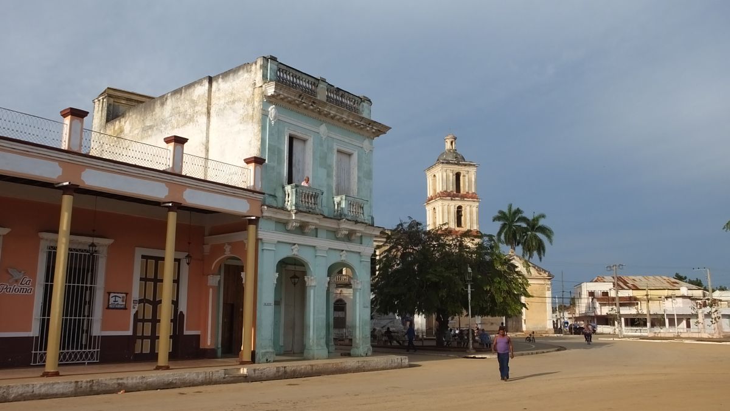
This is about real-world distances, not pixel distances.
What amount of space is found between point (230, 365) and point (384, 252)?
1506 centimetres

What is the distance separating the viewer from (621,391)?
1287 cm

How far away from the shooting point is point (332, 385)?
46.2ft

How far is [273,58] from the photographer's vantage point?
18.1 meters

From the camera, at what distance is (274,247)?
1755 centimetres

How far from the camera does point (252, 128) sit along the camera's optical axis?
17.9 metres

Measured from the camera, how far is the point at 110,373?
12906 millimetres

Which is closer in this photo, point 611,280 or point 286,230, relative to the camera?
point 286,230

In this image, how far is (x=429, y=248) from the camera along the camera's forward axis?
28.5 m

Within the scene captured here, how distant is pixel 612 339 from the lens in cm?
4756

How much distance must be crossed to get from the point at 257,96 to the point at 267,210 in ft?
11.4

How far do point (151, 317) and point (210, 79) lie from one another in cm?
766

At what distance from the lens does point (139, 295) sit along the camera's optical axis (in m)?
16.9

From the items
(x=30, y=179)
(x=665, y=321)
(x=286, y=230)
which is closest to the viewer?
(x=30, y=179)

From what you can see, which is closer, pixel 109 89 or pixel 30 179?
pixel 30 179

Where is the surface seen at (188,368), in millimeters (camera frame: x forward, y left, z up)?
(14391, 4173, -3871)

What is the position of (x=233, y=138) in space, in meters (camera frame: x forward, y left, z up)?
(18.45, 4.00, 2.04)

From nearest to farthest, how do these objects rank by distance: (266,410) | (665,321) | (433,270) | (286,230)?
1. (266,410)
2. (286,230)
3. (433,270)
4. (665,321)

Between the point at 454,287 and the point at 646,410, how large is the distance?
54.6 ft

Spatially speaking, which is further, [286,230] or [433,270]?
[433,270]

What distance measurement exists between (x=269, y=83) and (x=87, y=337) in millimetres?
8449

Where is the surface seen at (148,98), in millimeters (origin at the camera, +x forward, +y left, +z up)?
(23609, 8408, 4174)

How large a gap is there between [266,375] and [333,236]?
581 centimetres
